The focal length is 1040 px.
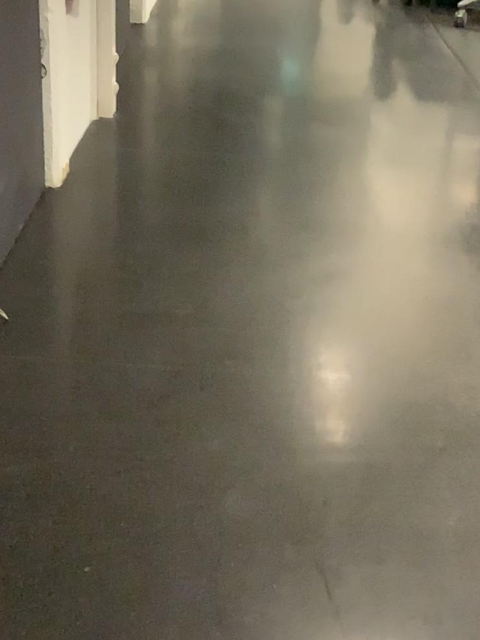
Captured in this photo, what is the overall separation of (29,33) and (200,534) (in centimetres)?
174

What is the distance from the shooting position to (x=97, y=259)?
3.50 meters

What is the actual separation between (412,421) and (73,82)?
2284 millimetres

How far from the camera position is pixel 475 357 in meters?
3.03

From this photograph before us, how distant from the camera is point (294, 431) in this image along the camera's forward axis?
2642 millimetres

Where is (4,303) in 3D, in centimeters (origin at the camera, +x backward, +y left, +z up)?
(-317, 72, 5)

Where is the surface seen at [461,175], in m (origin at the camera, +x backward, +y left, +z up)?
(-4.45, -0.94, 0.61)

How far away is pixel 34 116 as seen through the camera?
3372mm

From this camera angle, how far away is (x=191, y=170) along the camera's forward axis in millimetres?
4350

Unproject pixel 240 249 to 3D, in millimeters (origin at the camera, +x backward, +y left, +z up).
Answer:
(-3643, -1, 246)

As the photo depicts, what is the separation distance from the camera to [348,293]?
3.37 m

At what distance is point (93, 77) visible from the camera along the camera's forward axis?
15.8ft

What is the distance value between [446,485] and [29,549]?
96 cm

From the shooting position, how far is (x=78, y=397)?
8.94 feet

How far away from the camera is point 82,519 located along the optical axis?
2.28 meters
